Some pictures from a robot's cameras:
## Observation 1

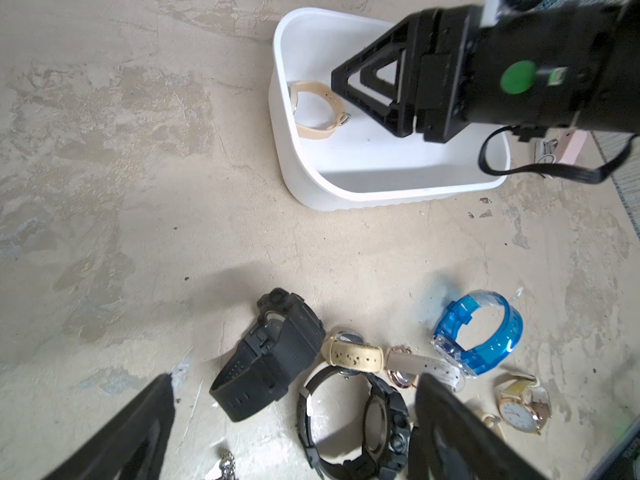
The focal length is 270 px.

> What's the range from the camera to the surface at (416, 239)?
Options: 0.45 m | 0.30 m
0.30 m
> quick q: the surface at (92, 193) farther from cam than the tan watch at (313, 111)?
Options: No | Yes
No
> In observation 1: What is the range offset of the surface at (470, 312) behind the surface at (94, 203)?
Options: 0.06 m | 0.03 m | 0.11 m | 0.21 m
0.11 m
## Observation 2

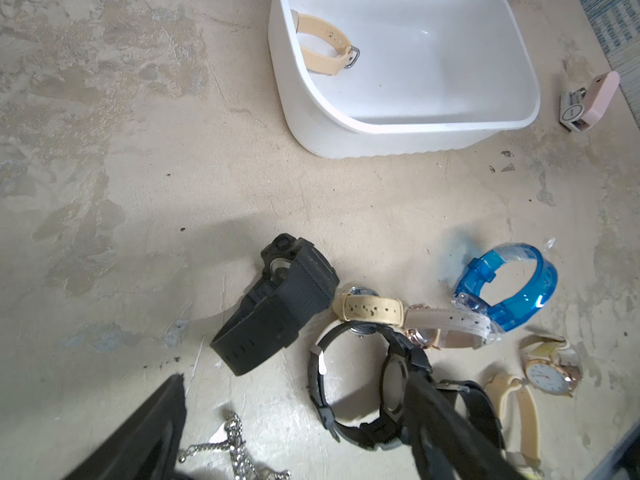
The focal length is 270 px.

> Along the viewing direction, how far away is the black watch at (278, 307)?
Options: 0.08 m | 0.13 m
0.13 m
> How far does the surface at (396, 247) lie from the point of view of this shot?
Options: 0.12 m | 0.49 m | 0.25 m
0.25 m
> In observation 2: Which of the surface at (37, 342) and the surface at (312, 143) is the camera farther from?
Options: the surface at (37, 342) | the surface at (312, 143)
the surface at (312, 143)
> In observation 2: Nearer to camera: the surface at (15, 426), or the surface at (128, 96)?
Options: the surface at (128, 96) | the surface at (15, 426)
the surface at (15, 426)
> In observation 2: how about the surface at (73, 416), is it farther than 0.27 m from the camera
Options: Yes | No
No
